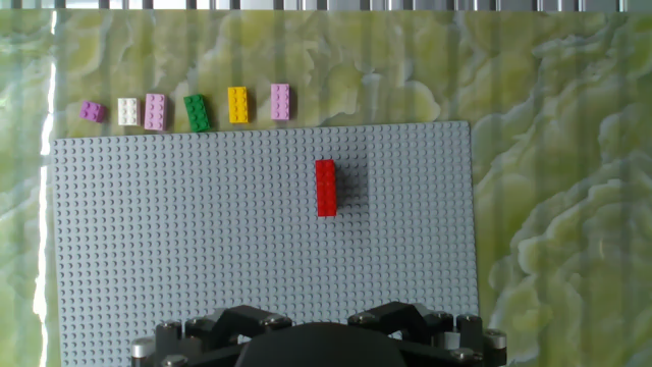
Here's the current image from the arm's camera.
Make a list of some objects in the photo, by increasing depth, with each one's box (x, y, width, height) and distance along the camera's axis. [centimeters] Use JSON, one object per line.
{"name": "red lego brick", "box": [316, 160, 21, 57], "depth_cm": 38.0}
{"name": "pink lego brick", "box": [79, 101, 27, 21], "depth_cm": 41.1}
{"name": "pink lego brick", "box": [144, 94, 22, 36], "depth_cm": 41.3}
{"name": "white lego brick", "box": [118, 98, 24, 28], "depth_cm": 41.3}
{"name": "green lego brick", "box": [184, 95, 26, 38], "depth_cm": 41.4}
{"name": "yellow lego brick", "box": [228, 87, 21, 36], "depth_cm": 41.6}
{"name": "pink lego brick", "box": [271, 84, 18, 36], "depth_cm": 41.8}
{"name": "gray lego baseplate", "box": [52, 122, 426, 244], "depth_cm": 42.1}

